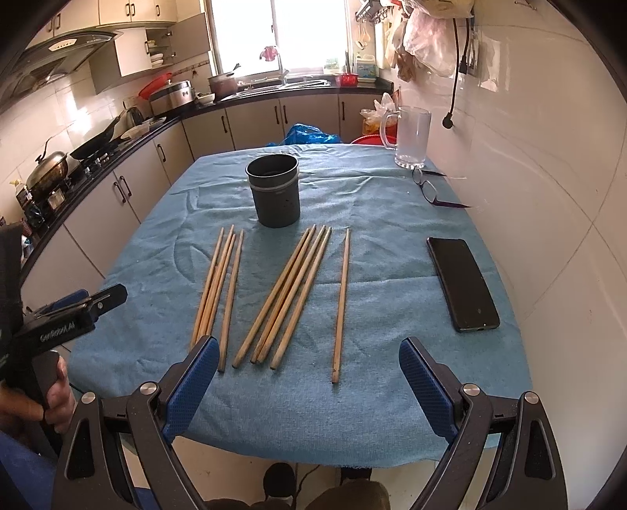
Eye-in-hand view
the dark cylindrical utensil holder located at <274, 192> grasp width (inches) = 2.8
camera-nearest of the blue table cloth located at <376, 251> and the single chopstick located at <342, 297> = single chopstick
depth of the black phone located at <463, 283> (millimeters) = 282
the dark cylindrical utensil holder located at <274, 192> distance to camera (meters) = 0.337
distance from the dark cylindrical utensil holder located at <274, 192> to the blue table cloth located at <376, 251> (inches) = 6.8
